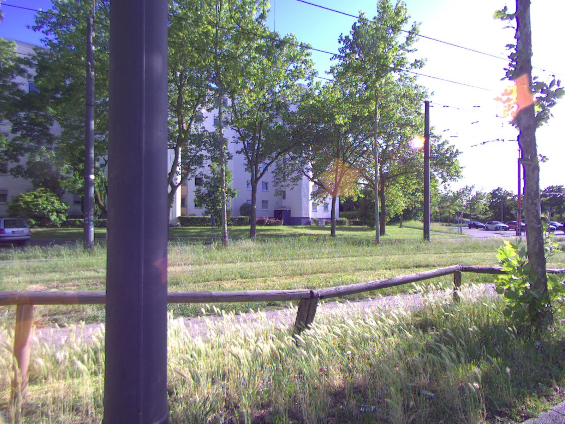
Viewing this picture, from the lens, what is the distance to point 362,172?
3732 centimetres

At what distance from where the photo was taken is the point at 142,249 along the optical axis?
42.9ft

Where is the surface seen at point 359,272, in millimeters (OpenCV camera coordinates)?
(1899, 1438, 8650)

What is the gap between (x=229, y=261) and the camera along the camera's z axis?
10565 mm

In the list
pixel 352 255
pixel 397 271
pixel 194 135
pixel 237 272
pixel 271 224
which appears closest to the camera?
pixel 237 272

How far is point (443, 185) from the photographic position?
113ft

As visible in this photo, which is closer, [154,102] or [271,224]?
[154,102]

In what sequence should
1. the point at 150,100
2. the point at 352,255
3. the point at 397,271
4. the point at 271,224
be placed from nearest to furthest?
1. the point at 150,100
2. the point at 397,271
3. the point at 352,255
4. the point at 271,224

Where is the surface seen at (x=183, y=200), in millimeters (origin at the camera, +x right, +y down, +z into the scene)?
(-13260, -1450, 46310)

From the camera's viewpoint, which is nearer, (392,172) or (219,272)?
(219,272)

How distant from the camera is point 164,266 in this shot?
920 centimetres

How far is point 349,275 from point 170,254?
5.89 metres

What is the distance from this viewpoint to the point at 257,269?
8978mm

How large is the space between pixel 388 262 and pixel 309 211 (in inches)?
1677

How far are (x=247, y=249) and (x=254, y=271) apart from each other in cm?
432

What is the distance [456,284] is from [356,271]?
88.6 inches

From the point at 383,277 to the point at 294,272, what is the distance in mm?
2060

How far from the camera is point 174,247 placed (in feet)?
44.9

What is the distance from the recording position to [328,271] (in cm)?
890

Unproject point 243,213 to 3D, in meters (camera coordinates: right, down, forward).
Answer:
(-5.09, 0.26, 44.87)

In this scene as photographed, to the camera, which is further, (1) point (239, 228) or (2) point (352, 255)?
(1) point (239, 228)

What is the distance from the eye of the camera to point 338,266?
9599mm

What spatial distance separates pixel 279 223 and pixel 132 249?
1200 inches
